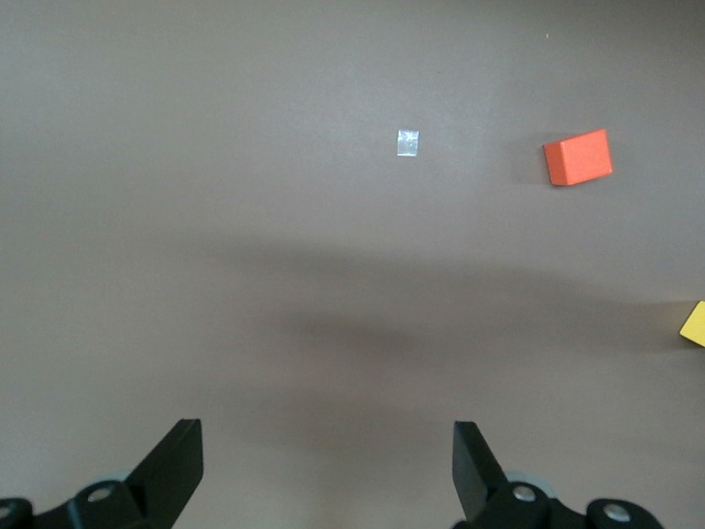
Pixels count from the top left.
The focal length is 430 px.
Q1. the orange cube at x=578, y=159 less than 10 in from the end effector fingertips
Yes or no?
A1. No.

